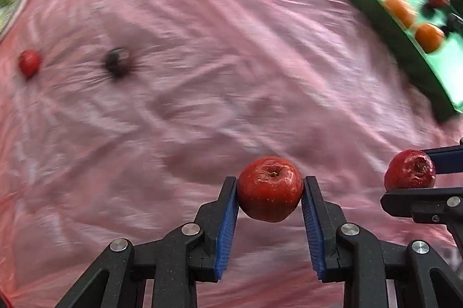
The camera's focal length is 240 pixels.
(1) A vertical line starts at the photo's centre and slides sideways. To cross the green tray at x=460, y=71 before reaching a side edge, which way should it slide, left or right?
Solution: right
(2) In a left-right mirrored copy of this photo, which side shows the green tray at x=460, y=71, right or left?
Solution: left
